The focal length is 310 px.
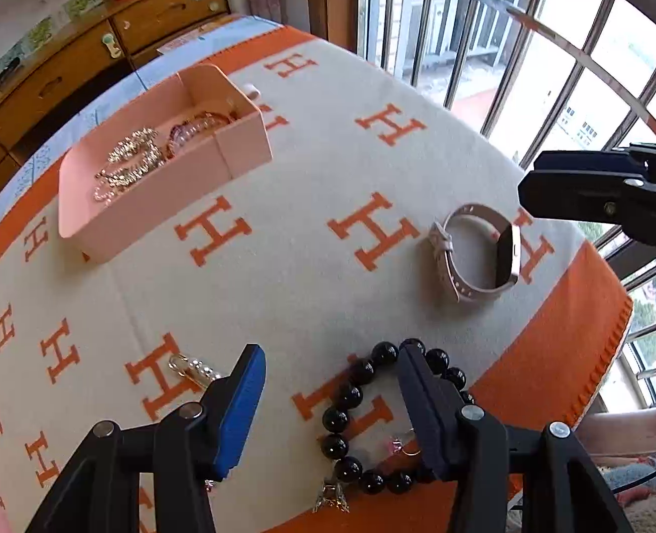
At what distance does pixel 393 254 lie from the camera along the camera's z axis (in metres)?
0.197

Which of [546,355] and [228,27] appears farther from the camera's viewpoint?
[228,27]

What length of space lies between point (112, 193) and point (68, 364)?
0.152 meters

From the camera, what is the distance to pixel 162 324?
0.184 m

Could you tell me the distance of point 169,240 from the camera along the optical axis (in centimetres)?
20.9

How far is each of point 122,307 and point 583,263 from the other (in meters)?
0.362

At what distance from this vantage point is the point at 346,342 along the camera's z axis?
17.7 cm

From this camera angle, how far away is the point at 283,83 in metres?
0.278

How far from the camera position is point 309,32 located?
0.719 metres

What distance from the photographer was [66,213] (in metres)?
0.180

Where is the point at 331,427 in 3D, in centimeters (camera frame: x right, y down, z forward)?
(0.2, 8.6, 14.9)

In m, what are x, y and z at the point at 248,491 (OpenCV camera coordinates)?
(-0.047, 0.131, 0.142)

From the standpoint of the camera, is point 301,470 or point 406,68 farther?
point 406,68

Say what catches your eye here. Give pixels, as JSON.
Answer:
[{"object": "black bead bracelet", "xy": [360, 421]}]

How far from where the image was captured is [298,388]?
16.7 centimetres

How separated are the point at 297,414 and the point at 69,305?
0.210m

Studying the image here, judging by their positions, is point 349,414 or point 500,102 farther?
point 500,102

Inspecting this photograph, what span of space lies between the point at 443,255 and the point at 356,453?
127 mm
